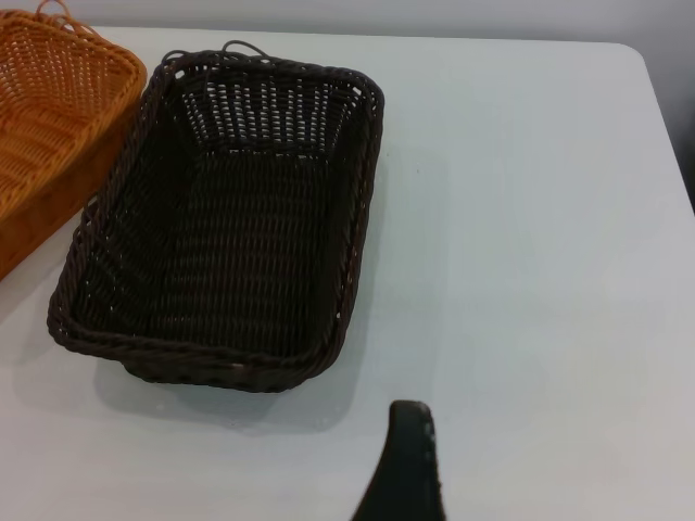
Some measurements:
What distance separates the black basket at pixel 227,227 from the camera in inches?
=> 23
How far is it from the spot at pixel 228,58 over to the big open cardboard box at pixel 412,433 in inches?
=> Can't see any big open cardboard box.
